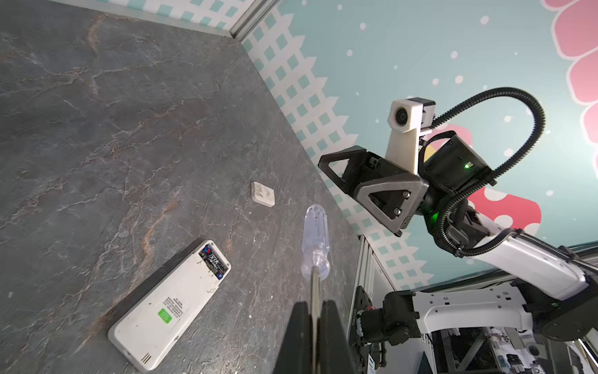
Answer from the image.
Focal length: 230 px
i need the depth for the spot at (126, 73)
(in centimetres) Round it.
35 centimetres, roughly.

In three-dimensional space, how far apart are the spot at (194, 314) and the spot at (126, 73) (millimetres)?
The distance is about 327 millimetres.

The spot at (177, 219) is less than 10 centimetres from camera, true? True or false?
False.

